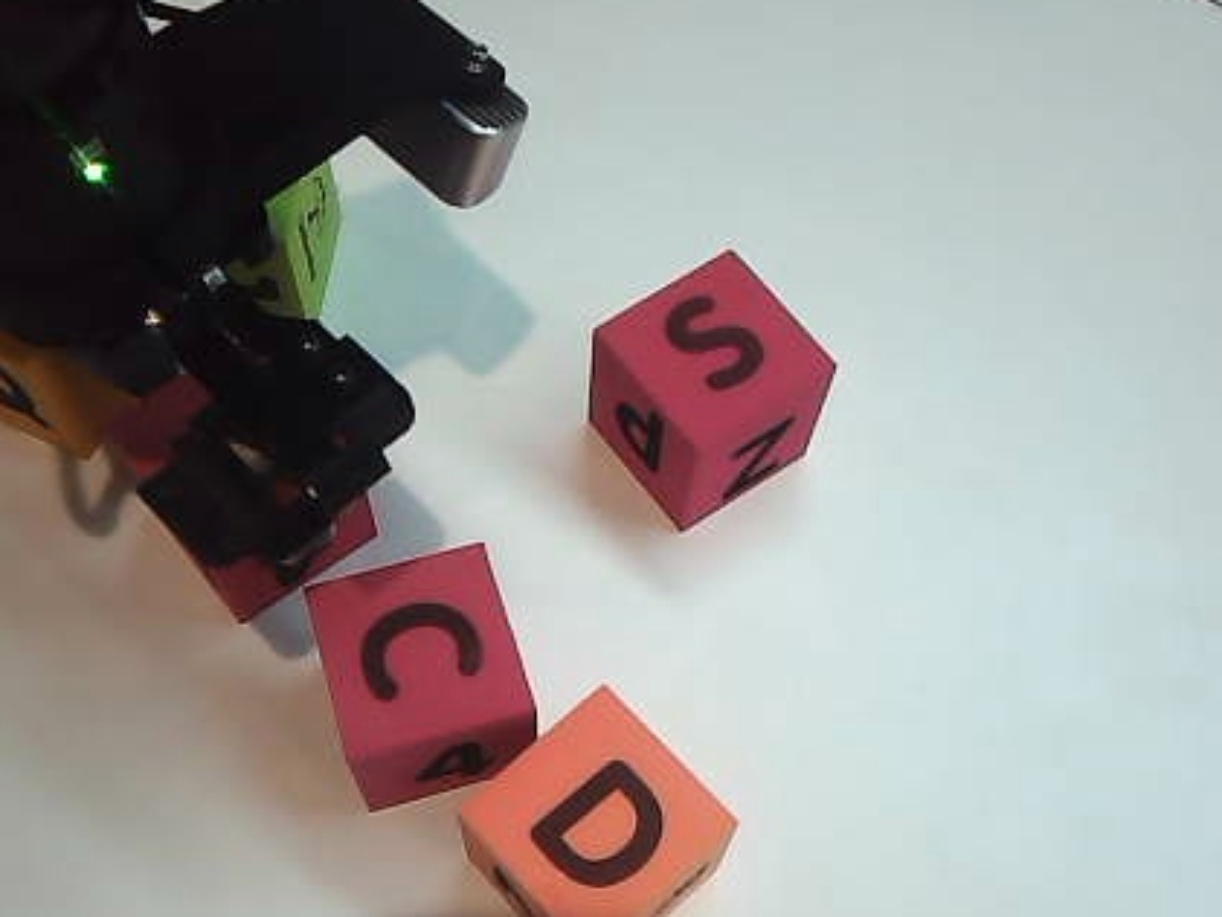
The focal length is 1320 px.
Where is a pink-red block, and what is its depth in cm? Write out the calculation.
Location: (712, 384)
Edges: (619, 457), (792, 315)
Apparent span = sqrt((792 - 619)^2 + (457 - 315)^2) = 224 px
Actual span: about 6.8 cm
Distance = focal length * actual span / apparent span = 1320 * 6.8 / 224 = 40.1 cm
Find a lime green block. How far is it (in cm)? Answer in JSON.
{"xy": [285, 282], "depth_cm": 40.7}
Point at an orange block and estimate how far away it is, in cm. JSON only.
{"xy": [596, 828], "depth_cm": 32.7}
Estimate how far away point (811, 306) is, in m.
0.446
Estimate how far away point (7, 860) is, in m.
0.372
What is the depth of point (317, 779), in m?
0.382
